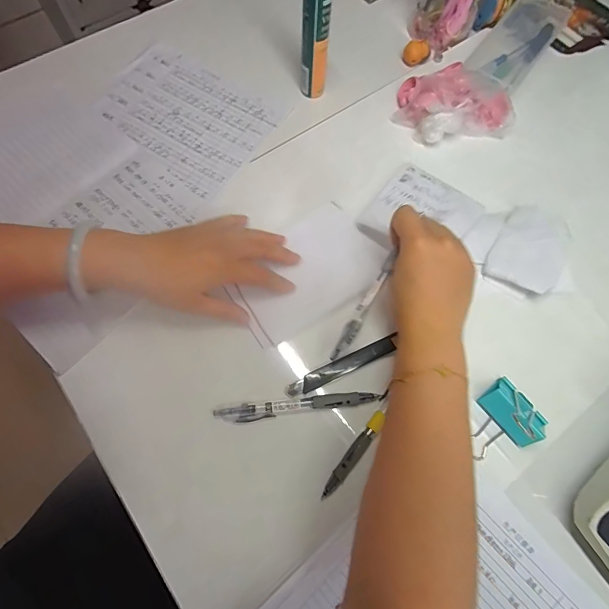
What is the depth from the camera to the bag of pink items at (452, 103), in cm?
44.1
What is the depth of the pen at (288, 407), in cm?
33.3
